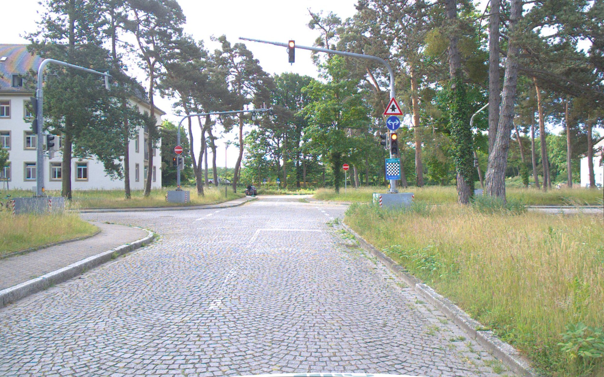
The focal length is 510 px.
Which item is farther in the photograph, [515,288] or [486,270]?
[486,270]

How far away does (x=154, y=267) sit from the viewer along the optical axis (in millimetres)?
9813

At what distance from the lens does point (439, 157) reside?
4290 cm

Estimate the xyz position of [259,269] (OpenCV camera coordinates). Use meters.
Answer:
(-0.86, 1.45, 9.19)

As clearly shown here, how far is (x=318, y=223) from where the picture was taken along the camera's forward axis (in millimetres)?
20521

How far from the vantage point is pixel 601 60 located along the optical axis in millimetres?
21690

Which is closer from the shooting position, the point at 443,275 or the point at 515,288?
the point at 515,288

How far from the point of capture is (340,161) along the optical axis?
5138cm

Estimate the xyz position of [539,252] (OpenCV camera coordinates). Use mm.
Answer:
(2965, 817, 6480)

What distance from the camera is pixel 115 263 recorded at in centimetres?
1090

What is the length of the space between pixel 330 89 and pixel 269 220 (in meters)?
29.8

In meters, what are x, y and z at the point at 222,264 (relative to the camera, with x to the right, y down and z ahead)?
(-1.62, 1.45, 9.77)

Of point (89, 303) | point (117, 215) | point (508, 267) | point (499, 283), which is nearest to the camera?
point (499, 283)

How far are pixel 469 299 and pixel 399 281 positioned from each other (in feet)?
7.69

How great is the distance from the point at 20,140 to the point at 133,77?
29956 mm

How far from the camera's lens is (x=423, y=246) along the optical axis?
31.5ft

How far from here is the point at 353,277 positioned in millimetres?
8638

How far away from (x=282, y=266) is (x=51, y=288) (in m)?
3.97

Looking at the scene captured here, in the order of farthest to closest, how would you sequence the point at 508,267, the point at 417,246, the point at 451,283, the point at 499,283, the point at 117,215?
1. the point at 117,215
2. the point at 417,246
3. the point at 451,283
4. the point at 508,267
5. the point at 499,283

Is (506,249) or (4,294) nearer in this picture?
(506,249)

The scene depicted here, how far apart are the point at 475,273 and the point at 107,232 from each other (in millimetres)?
13351

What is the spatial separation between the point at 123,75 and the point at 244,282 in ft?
107

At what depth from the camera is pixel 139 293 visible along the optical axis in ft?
24.6
